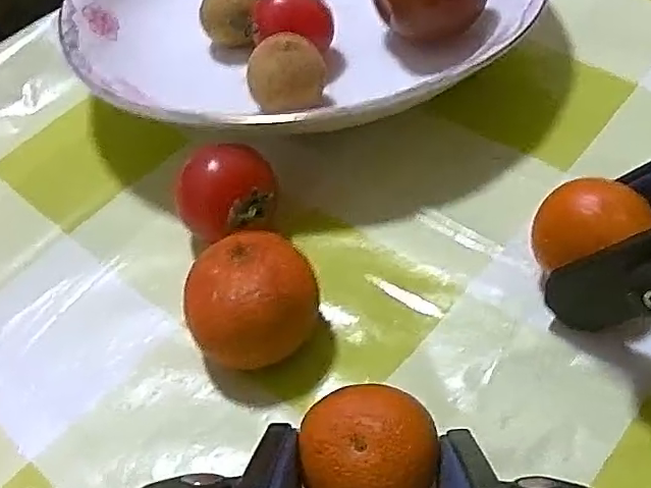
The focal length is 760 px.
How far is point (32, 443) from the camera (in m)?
0.179
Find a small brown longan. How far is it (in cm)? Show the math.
Pixel: (285, 68)
Opposite edges: (247, 72), (326, 72)
Span in the image = 326 − 247 = 79 px
Actual span ≈ 2.5 cm
Depth = focal length × actual span ÷ span in the image = 760 × 2.5 ÷ 79 = 24.1 cm
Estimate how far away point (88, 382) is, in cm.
19.1
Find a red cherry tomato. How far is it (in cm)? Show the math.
Pixel: (228, 183)
Opposite edges: (175, 203), (273, 174)
Span in the image = √((273 − 175)² + (203 − 174)²) = 102 px
Actual span ≈ 2.8 cm
Depth = focal length × actual span ÷ span in the image = 760 × 2.8 ÷ 102 = 20.9 cm
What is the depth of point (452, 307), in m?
0.198
